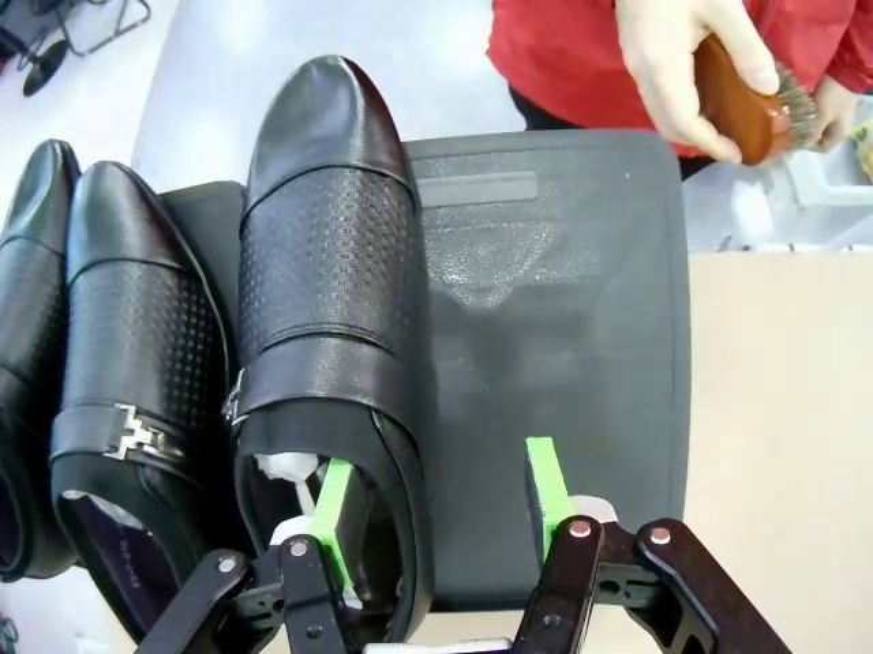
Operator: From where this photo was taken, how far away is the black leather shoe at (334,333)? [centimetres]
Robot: 16.2 cm.
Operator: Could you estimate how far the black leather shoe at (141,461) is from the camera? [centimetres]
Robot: 17.6 cm.
